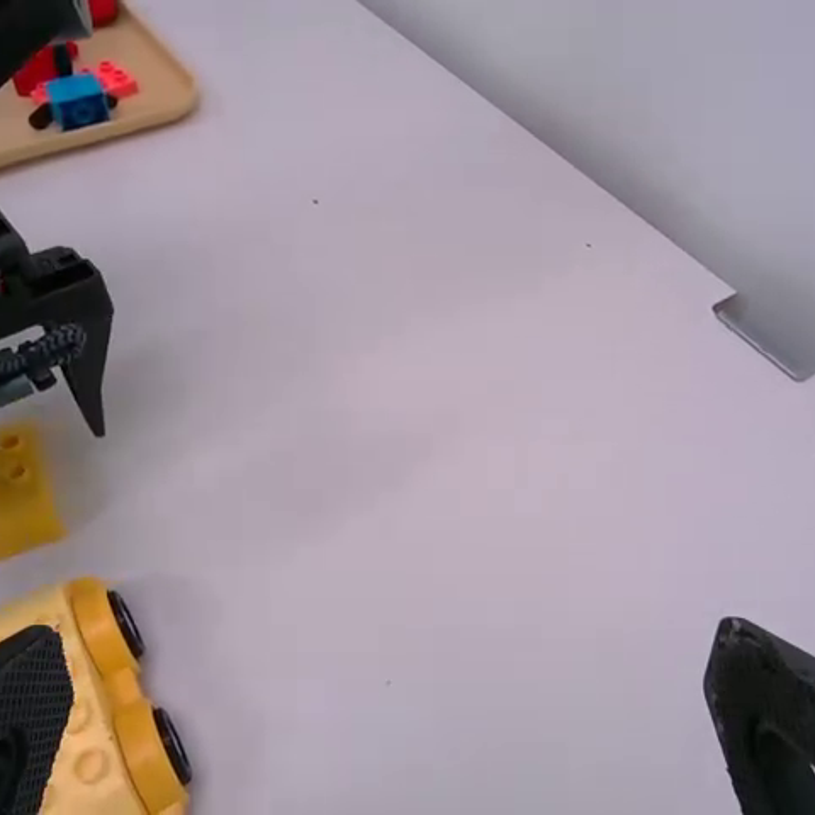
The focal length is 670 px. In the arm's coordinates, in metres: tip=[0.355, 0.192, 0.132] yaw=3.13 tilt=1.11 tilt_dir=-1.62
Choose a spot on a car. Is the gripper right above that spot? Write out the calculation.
Car: at (92, 722)
Where the gripper would land: (349, 813)
Gap right in the image ≈ -0.081 m
Gap up in the image ≈ 0.019 m
Image right, in the arm's axes = (cos(yaw), sin(yaw)) = (cos(3.13), sin(3.13)) = (-1.000, 0.012)
Image up, in the arm's axes = (-sin(yaw), cos(yaw)) = (-0.012, -1.000)
Move = gap right × image right + gap up × image up = -0.081 × (-1.000, 0.012) + 0.019 × (-0.012, -1.000) = (0.081, -0.020) m
Target = tip + move = (0.355, 0.192) + (0.081, -0.020) = (0.436, 0.172) m
Distance to move = √(0.081² + (-0.020)²) = 0.083 m
Lined up (within 0.02 m)? 0.083 ≥ 0.02, so no
